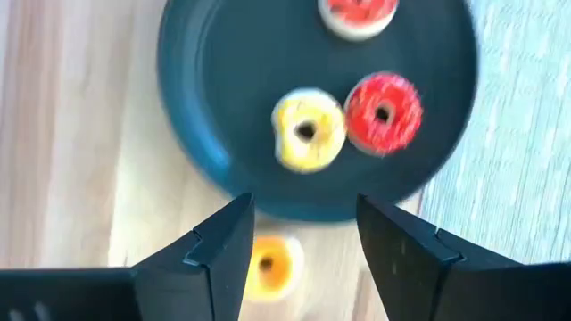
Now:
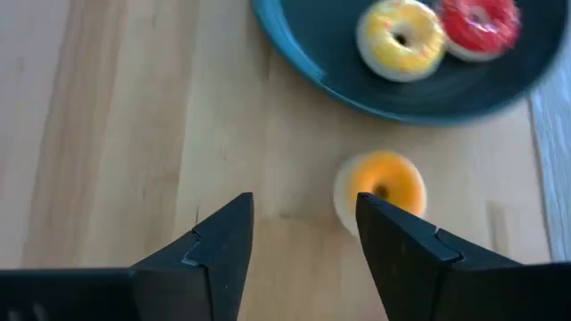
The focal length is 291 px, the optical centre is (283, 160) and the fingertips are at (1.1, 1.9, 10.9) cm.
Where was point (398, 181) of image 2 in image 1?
[278, 256]
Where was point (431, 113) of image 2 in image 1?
[319, 205]
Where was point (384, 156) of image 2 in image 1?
[271, 237]
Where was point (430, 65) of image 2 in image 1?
[327, 160]
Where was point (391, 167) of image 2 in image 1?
[274, 246]
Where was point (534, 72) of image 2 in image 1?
[427, 173]
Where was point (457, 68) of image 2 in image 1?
[353, 161]
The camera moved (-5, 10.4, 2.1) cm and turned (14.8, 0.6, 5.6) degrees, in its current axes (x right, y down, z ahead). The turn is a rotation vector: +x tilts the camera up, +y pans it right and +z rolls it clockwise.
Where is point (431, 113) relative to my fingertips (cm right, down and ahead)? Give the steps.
Same point in image 1: (319, 205)
Lens distortion: small
Corrected for the turn = (319, 205) rotated by (-14.8, -0.6, -5.6) degrees = (327, 283)
Shift in y = 283 - 113 = 170 px
Pixels from centre = 283 - 160 = 123 px
Depth = (focal length * move down - pixels from centre * move ahead) / shift = (291 * 10.4 - 123 * 2.1) / 170 = (3026.4 - 258.3) / 170 = 2768.1 / 170 = 16.3 cm
Right of the camera = (x - centre x) * depth / focal length = (431 - 283) * 16.3 / 291 = 8.3 cm
Down from the camera = (y - centre y) * depth / focal length = (113 - 160) * 16.3 / 291 = -2.6 cm
From the fingertips = (right, down, depth) - fingertips = (8.3, -2.6, 16.3) - (1.1, 1.9, 10.9) = (7.2, -4.5, 5.4) cm
Is that point where the fingertips would close? no
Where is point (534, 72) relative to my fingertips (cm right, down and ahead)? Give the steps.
Same point in image 1: (427, 173)
Lens distortion: small
Corrected for the turn = (427, 173) rotated by (-14.8, -0.6, -5.6) degrees = (433, 236)
Shift in y = 236 - 72 = 164 px
Pixels from centre = 236 - 160 = 76 px
Depth = (focal length * move down - pixels from centre * move ahead) / shift = (291 * 10.4 - 76 * 2.1) / 164 = (3026.4 - 159.6) / 164 = 2866.8 / 164 = 17.5 cm
Right of the camera ≈ 15.4 cm
Down from the camera ≈ -5.3 cm
From the fingertips = (right, down, depth) - fingertips = (15.4, -5.3, 17.5) - (1.1, 1.9, 10.9) = (14.3, -7.2, 6.6) cm
Is that point where the fingertips would close? no
